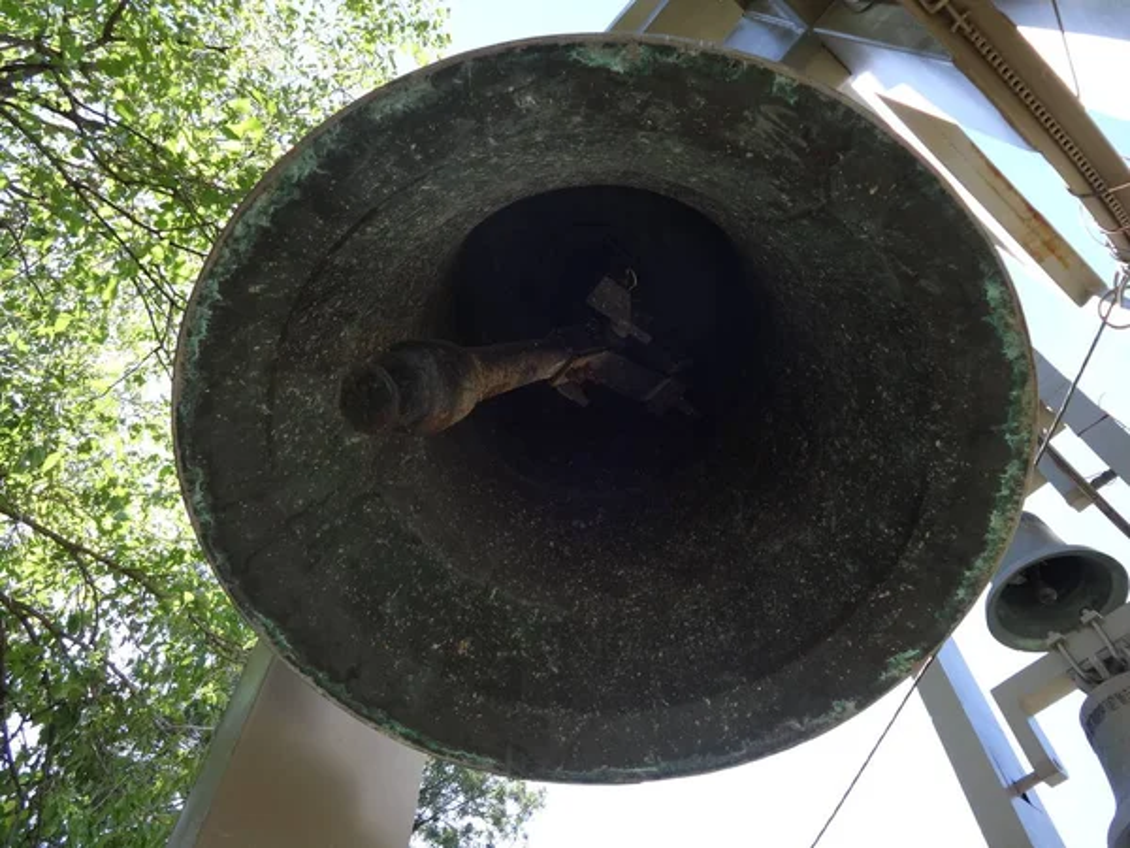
Query: How wide is the smaller bell seen at (1049, 587), so I know how far to open the claw (m)? Digits only.
Result: 0.29
Query: What is the distance between the camera and the bell rim seen at (618, 773) (m)? Digits only.
Result: 1.81
Query: Judging from the image, how far is the smaller bell seen at (1049, 587) from the bell rim seen at (618, 773) (m)? Digits only.
Result: 1.38
